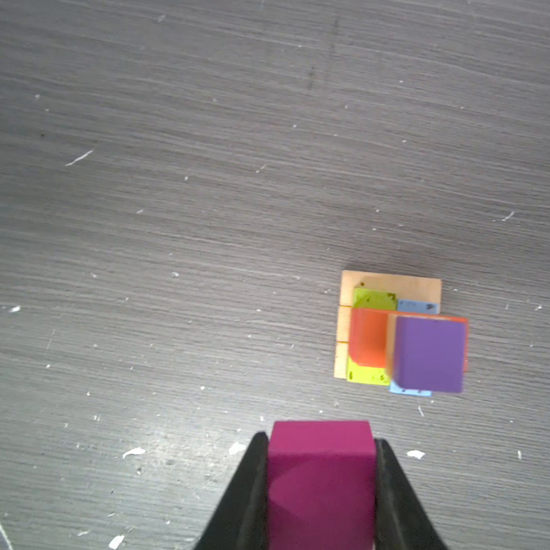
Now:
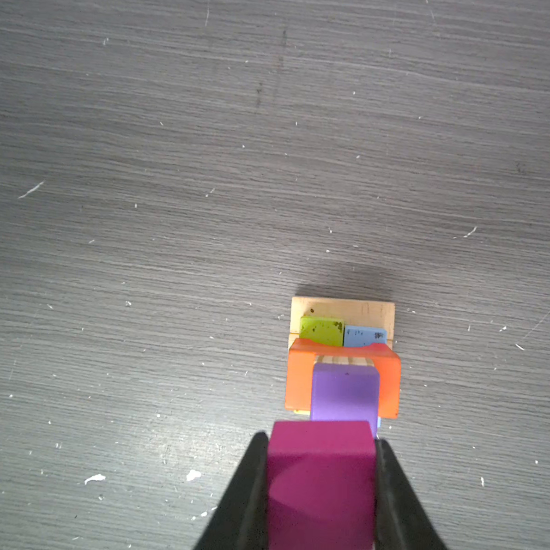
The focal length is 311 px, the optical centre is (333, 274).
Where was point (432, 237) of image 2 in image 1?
[473, 219]
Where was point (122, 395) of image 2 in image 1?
[165, 366]
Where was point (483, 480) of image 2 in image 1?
[520, 454]
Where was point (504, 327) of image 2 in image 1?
[539, 306]
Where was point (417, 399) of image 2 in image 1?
hidden
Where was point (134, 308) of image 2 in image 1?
[181, 279]
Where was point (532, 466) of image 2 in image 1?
out of view
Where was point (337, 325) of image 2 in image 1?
[391, 296]
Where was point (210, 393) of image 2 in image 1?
[256, 365]
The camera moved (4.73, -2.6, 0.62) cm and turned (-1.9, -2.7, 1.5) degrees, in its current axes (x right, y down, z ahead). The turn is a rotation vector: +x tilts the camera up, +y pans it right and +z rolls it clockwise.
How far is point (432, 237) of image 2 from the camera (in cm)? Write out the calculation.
Same point in image 1: (473, 219)
Lens distortion: small
Without the rotation = (473, 219) rotated by (1.9, 2.7, -1.5) degrees = (490, 203)
Parallax in x = 490 − 432 = 58 px
Pixels from centre = 490 − 333 = 157 px
Depth = (focal length × move right − pixels from centre × move ahead) ÷ parallax = (311 × 4.73 − 157 × 0.62) ÷ 58 = (1471.03 − 97.34) ÷ 58 = 1373.69 ÷ 58 = 23.7 cm
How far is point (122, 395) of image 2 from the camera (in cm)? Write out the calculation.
Same point in image 1: (165, 366)
Lens distortion: small, but non-square pixels can throw off triangulation
Depth by eye ≈ 23.9 cm
